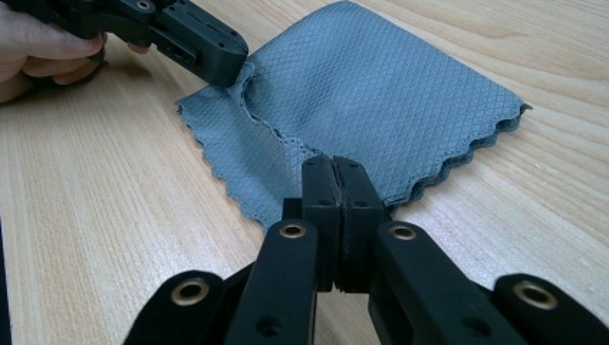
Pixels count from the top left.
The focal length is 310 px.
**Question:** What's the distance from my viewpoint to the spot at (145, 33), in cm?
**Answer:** It's 13.9 centimetres away.

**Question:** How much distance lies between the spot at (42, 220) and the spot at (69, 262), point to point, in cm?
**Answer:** About 3.3 centimetres.

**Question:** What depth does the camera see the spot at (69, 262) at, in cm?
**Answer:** It's about 13.2 centimetres away.

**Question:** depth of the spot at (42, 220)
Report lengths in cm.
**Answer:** Depth: 14.7 centimetres.

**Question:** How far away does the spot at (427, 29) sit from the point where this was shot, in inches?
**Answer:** Depth: 7.1 inches.

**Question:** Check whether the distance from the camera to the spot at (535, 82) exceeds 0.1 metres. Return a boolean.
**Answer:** True

